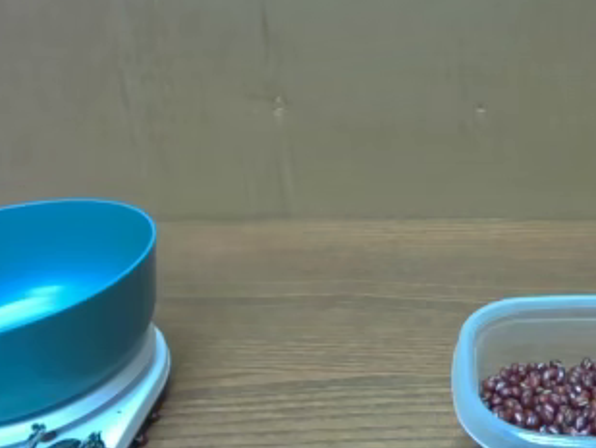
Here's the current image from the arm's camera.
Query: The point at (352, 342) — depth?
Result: Approx. 44.0 cm.
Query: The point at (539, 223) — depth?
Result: Approx. 58.1 cm.
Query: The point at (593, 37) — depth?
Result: Approx. 51.2 cm.
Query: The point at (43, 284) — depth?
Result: Approx. 45.5 cm.
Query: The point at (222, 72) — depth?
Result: Approx. 61.3 cm.
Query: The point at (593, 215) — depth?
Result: Approx. 57.6 cm.
